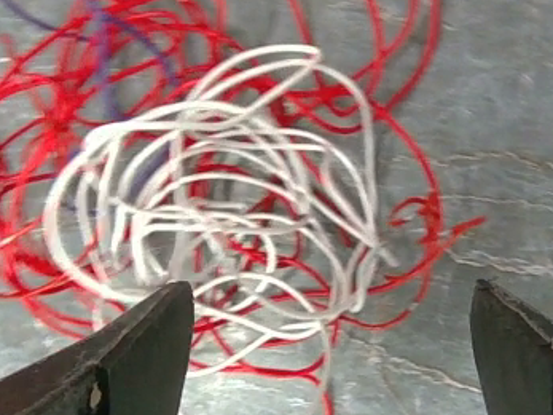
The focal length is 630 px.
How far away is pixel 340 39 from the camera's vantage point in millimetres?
196

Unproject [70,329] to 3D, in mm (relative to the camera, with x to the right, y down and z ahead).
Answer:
(-74, 45, 234)

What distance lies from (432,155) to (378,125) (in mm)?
19

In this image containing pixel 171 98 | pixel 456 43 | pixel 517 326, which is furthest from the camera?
pixel 171 98

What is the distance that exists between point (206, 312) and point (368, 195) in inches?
2.53

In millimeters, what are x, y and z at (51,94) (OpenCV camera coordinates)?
(-79, -40, 229)

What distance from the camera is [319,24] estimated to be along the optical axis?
0.198 m

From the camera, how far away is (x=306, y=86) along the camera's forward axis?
7.84 inches

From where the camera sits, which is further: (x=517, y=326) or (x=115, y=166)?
(x=115, y=166)

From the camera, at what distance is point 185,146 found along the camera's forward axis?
0.660 ft

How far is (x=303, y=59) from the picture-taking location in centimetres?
19.5

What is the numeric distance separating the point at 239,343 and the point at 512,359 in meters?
0.115

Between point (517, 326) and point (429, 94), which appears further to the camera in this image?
point (429, 94)

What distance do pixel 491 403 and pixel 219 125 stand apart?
10.9 cm

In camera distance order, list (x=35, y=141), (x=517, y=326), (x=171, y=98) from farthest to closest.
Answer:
(x=35, y=141), (x=171, y=98), (x=517, y=326)

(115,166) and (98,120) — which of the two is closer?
(115,166)

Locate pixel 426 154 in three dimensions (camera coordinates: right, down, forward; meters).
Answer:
(0.046, -0.016, 0.189)

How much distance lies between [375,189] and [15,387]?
0.127m

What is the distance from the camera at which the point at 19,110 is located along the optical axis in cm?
23.5

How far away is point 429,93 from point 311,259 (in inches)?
2.50

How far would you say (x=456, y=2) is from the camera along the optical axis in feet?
0.603

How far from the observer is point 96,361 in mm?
99

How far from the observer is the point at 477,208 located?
0.185 metres
